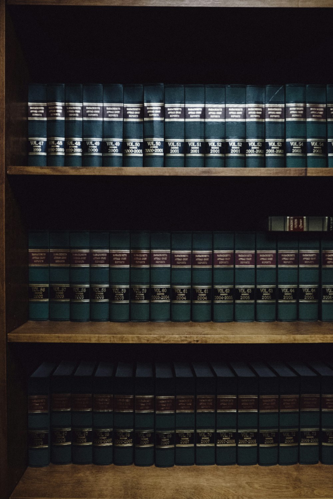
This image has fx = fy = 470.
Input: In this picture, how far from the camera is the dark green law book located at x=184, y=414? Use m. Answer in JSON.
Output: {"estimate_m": 1.25}
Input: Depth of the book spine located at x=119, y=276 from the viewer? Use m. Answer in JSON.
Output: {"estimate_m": 1.26}
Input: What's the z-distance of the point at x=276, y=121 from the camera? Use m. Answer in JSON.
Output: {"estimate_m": 1.22}
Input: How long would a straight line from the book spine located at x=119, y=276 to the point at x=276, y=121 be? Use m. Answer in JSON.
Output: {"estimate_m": 0.58}
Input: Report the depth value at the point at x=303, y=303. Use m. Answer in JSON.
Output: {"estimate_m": 1.27}
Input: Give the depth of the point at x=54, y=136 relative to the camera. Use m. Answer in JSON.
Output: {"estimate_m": 1.22}
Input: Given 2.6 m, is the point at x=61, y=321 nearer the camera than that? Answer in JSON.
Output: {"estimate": true}
